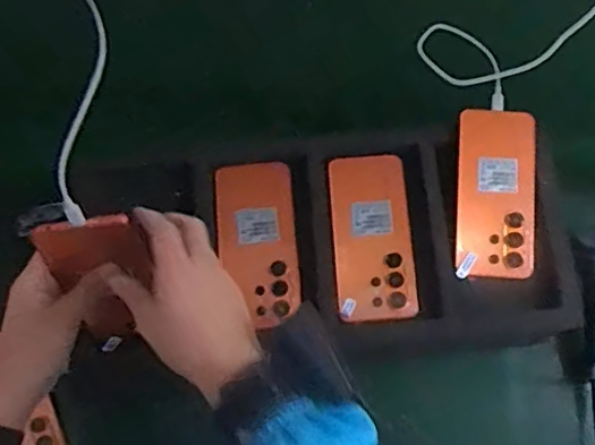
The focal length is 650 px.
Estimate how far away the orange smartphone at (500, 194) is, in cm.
65.1
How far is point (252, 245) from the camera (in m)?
0.64
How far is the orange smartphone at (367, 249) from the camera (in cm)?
65.1
